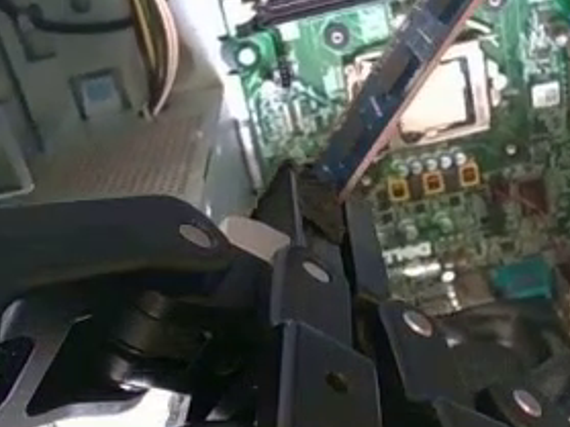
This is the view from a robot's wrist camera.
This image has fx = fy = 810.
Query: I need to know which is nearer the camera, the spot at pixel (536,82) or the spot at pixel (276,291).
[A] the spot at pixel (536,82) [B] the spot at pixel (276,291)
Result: [B]
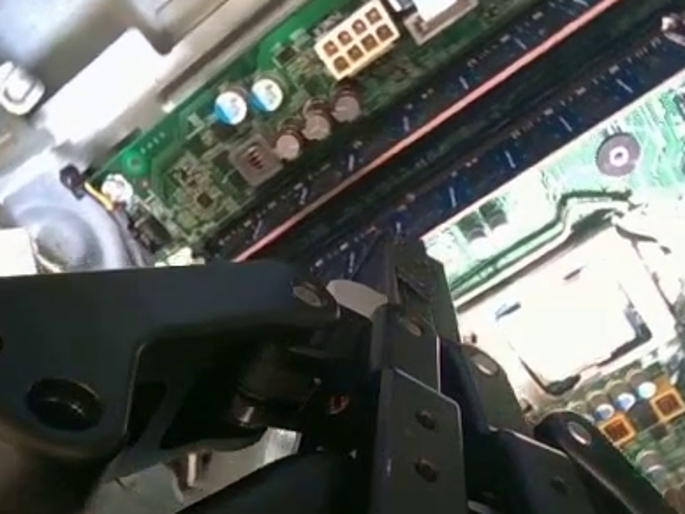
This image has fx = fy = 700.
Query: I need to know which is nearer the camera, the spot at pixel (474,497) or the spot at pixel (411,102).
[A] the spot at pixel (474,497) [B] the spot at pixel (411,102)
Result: [A]
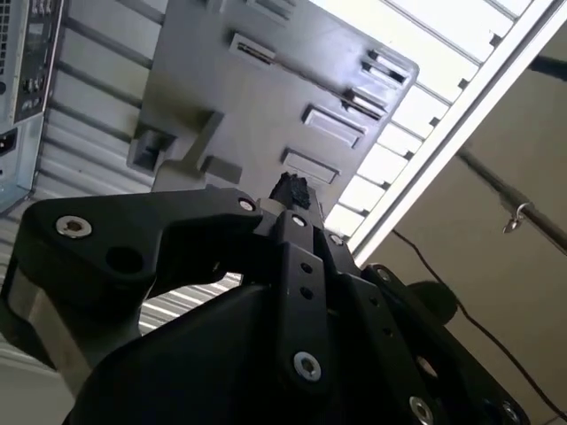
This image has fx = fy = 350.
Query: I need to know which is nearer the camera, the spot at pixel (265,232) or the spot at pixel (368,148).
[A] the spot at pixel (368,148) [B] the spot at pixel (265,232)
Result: [B]
